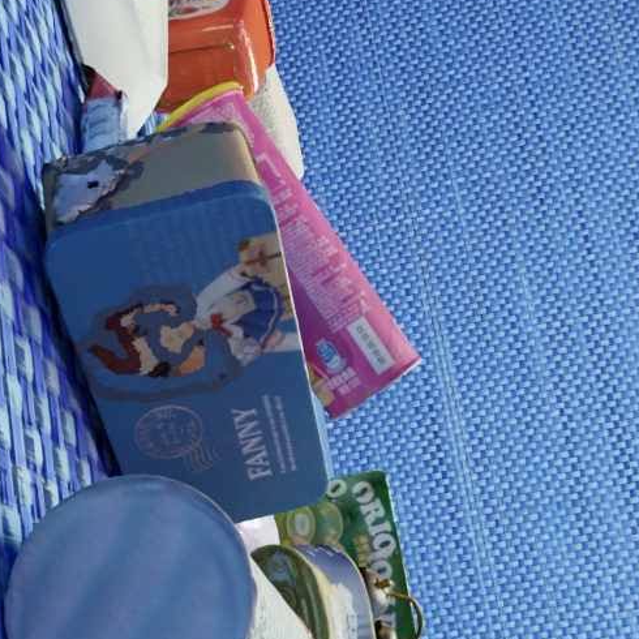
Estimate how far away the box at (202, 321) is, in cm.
48.8
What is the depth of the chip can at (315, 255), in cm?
74.9
